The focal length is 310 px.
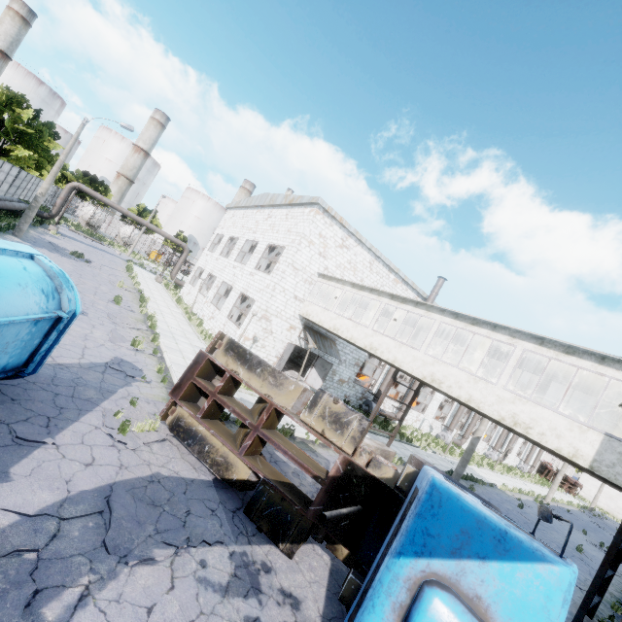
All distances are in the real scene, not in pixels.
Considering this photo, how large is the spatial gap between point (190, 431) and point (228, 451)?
1.22 meters

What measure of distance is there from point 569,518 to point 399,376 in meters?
29.9

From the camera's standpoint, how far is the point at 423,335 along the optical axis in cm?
2836

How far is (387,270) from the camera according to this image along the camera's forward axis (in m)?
23.9

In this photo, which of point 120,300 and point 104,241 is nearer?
point 120,300

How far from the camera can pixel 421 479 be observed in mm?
4781

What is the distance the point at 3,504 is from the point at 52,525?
2.33ft

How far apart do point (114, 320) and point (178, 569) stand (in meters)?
12.5

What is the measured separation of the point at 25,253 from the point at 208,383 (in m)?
4.75

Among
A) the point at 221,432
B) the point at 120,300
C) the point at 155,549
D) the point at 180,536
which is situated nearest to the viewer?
the point at 155,549

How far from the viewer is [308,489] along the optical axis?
9.20m

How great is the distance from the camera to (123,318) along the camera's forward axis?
1552 cm

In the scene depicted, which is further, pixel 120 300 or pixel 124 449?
pixel 120 300

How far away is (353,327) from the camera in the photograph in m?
16.4

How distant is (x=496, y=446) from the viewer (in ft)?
135

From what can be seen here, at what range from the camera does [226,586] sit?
496cm

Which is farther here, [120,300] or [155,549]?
[120,300]

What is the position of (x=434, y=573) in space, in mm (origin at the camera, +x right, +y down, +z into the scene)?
(1511, 3206, 3793)

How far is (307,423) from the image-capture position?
710cm

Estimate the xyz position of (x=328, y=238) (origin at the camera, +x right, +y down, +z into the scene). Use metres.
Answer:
(1.18, -4.75, 20.39)

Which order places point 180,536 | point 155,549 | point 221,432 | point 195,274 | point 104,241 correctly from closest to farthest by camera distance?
point 155,549 → point 180,536 → point 221,432 → point 195,274 → point 104,241

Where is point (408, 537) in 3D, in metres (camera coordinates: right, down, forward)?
(1.27, 2.96, 4.06)

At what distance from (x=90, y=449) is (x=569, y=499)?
66.5 meters
